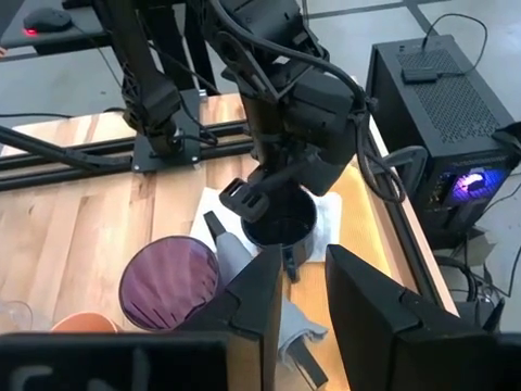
Question for the scene: gripper goes 20 cm ahead in its facing direction — is the black cup still beyond it? (Y/N)
Answer: Y.
